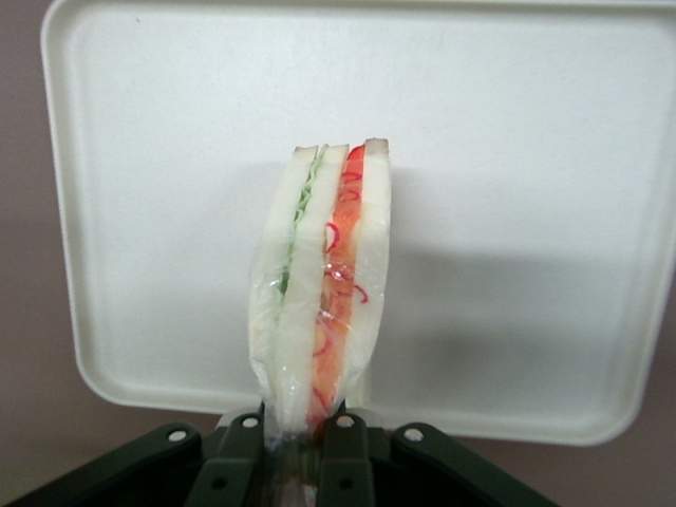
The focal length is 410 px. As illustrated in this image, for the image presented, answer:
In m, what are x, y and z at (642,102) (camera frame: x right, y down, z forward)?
(0.170, -0.088, 0.230)

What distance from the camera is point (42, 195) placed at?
27.1 centimetres

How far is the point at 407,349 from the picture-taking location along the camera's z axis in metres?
0.27

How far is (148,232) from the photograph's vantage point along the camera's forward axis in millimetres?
270

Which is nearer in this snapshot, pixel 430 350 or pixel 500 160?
pixel 500 160

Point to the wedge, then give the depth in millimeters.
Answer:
[322,306], 136 millimeters

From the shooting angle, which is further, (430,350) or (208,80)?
(430,350)

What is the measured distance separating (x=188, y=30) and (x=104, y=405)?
268 mm

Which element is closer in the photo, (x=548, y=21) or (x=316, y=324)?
(x=316, y=324)

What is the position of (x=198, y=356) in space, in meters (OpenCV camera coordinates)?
(-0.101, 0.069, 0.288)

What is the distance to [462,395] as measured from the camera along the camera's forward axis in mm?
279

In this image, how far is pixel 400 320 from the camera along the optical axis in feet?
0.89

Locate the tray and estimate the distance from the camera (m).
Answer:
[528,211], 0.248 m

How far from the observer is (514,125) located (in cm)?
23.8

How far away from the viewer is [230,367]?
0.945ft

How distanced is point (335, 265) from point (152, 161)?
17.6cm

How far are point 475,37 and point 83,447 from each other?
1.295 ft

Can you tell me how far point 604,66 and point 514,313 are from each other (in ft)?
0.50

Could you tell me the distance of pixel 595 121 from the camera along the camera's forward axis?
23.4 centimetres
